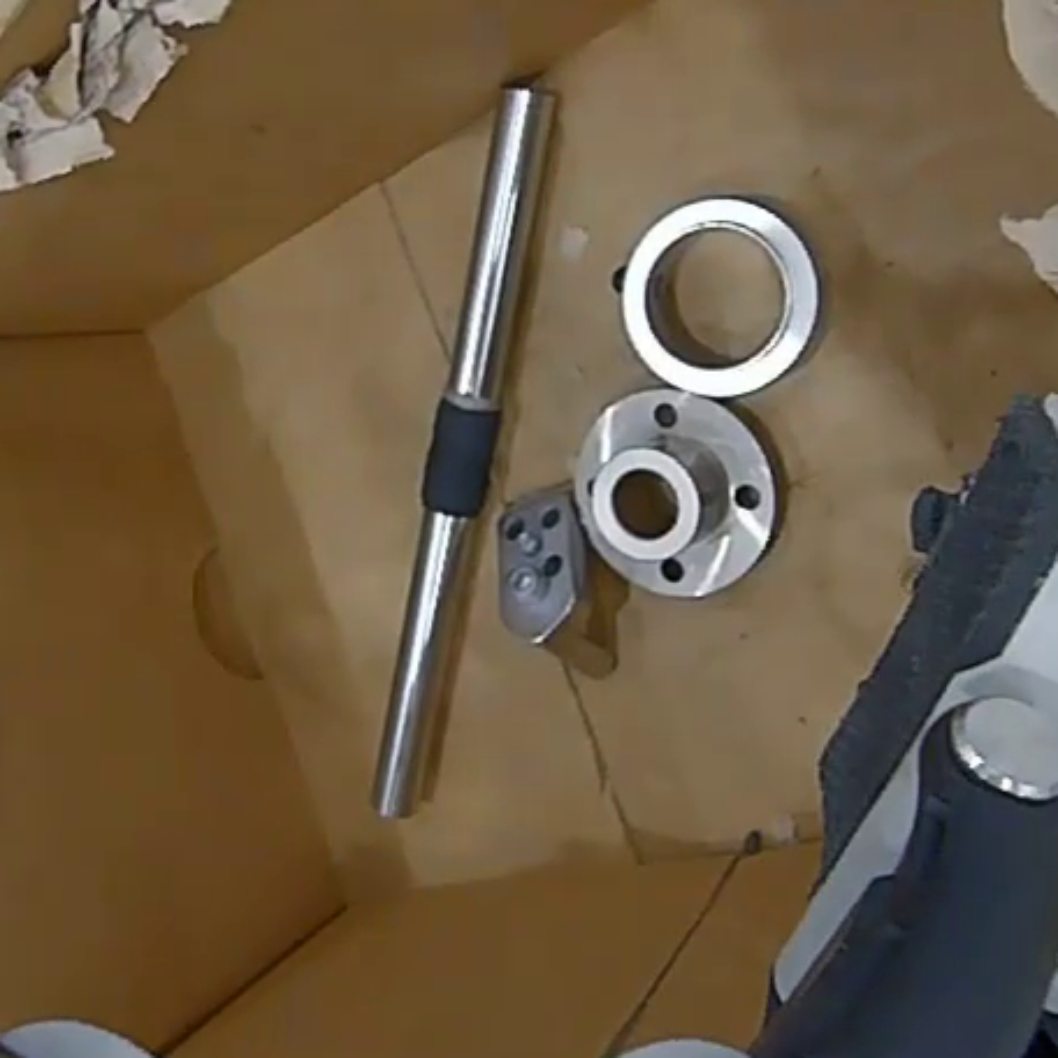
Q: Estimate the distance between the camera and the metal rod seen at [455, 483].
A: 32.2 cm.
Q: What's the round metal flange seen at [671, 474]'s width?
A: It's about 5.3 cm across.
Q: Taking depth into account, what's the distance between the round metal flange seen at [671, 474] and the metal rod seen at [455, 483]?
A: approx 6.9 cm
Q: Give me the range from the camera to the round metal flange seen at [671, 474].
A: Roughly 27.9 cm from the viewpoint.
